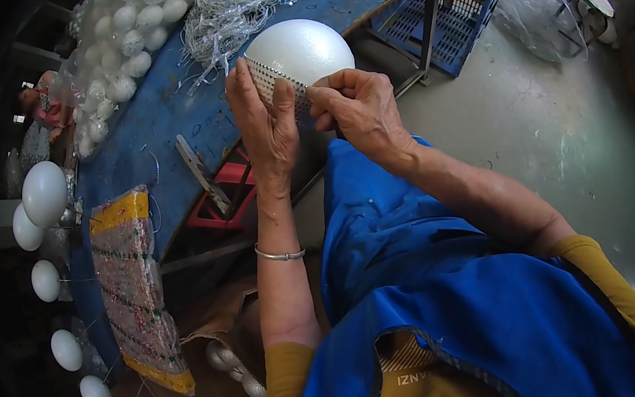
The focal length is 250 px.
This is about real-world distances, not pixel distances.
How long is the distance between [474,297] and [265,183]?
0.753 ft

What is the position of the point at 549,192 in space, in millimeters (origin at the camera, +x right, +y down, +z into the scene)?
(1044, -44, 778)

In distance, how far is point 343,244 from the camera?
0.459 meters

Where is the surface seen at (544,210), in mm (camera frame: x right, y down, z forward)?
(251, 11, 194)

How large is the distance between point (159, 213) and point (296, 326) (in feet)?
1.382

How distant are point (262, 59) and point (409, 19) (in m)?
1.160

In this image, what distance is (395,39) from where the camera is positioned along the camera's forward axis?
0.987m

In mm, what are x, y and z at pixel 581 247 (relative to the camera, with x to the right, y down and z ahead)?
(240, 43, 129)

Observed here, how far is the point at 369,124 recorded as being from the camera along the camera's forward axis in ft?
0.663

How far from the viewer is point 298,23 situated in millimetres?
237

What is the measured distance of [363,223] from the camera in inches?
18.40

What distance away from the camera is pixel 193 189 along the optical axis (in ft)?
1.516

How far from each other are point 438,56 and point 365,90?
104.5 centimetres

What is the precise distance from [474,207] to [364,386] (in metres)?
0.204

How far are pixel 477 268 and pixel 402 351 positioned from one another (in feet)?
0.333

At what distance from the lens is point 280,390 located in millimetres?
204

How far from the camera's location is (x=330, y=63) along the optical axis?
9.44 inches

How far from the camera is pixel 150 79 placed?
1.817 feet
